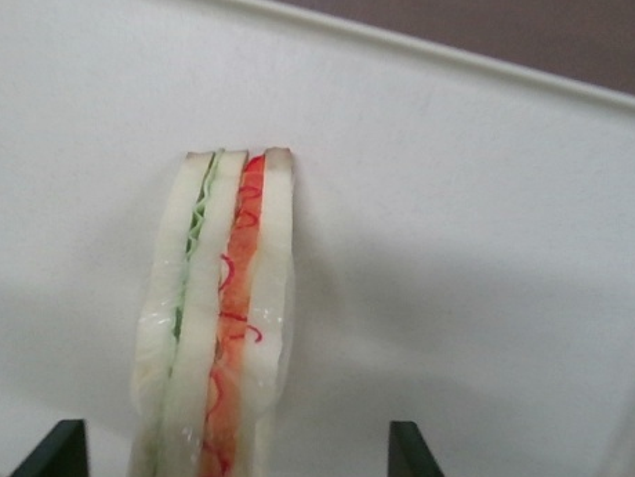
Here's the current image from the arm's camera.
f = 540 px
- Say which is nearer to the lens: the sandwich seen at (213, 335) or the surface at (470, 21).
- the sandwich seen at (213, 335)
- depth check: the surface at (261, 391) vs the surface at (503, 158), which is farther
- the surface at (503, 158)
- Let me know the depth of the surface at (373, 382).
- roughly 250 millimetres
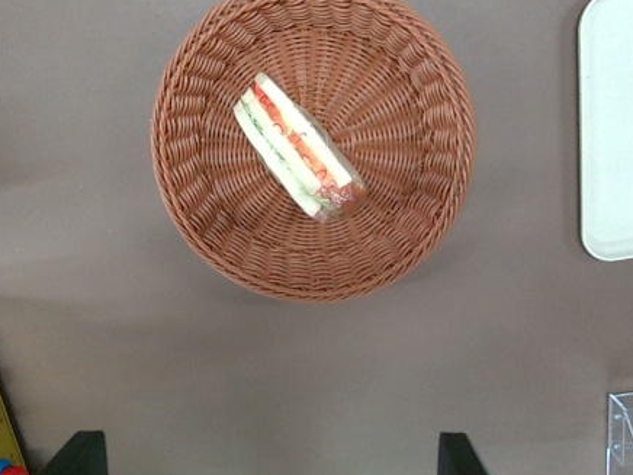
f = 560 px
- Say which is nearer to the lens: the basket seen at (212, 218) or the sandwich seen at (296, 148).
- the sandwich
- depth check: the surface at (266, 130) vs the surface at (626, 262), which is farther
- the surface at (626, 262)
- Let me know the depth of the surface at (590, 297).
- roughly 608 millimetres
